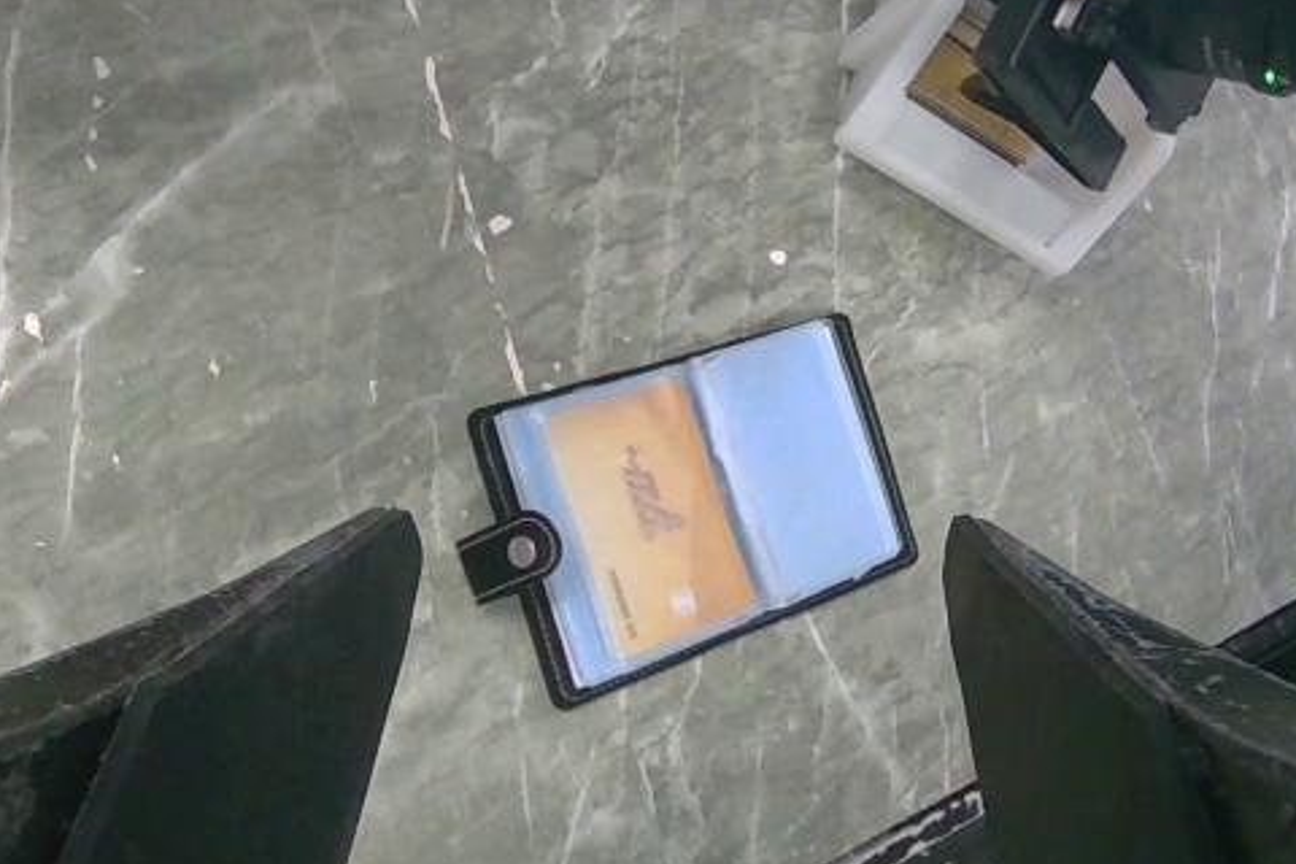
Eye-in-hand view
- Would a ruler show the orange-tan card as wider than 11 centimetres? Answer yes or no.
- no
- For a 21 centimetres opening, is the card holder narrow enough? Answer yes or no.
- yes
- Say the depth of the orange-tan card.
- approximately 36.8 centimetres
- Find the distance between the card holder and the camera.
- approximately 37.4 centimetres
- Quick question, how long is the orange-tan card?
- approximately 8.6 centimetres
